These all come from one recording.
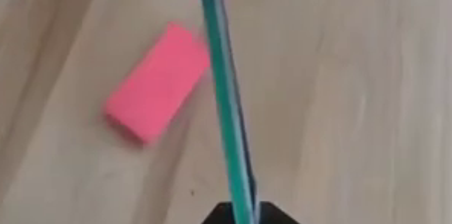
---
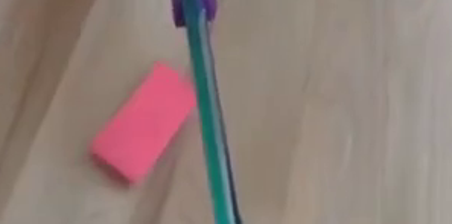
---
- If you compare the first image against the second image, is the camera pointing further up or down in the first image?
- Down
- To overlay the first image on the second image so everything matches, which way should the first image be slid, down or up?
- Down
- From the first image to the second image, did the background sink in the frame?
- Yes
